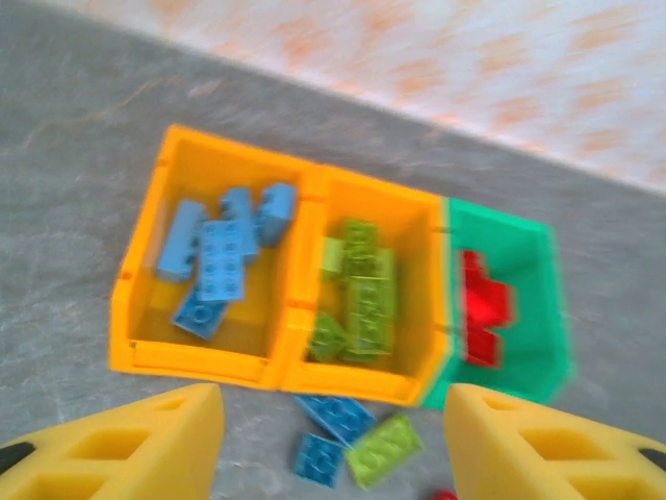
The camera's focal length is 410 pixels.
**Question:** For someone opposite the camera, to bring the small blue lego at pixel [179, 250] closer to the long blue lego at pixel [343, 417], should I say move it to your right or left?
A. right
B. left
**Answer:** B

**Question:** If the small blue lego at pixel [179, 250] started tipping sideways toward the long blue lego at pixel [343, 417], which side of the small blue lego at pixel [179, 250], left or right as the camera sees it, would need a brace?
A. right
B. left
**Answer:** A

